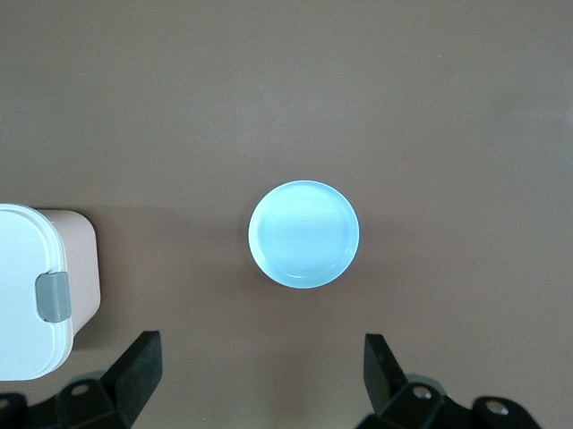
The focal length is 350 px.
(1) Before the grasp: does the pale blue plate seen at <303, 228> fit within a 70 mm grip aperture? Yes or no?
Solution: no
